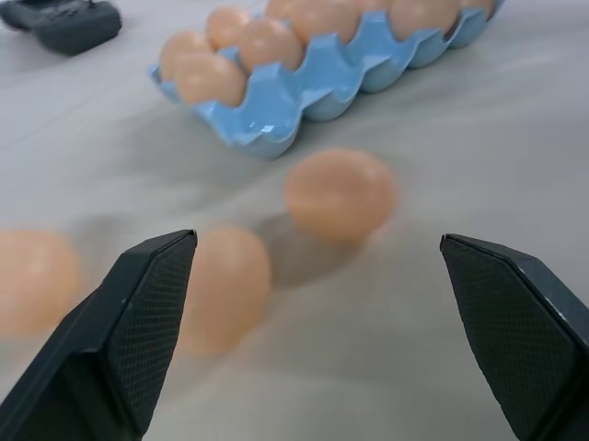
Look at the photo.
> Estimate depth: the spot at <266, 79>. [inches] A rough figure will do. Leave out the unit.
8
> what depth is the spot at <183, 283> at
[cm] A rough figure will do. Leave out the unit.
9
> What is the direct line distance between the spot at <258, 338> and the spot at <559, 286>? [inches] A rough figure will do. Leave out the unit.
4
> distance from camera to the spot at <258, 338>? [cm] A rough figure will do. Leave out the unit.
13
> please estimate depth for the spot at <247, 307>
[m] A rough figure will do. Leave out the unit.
0.13
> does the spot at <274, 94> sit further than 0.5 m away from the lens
No.
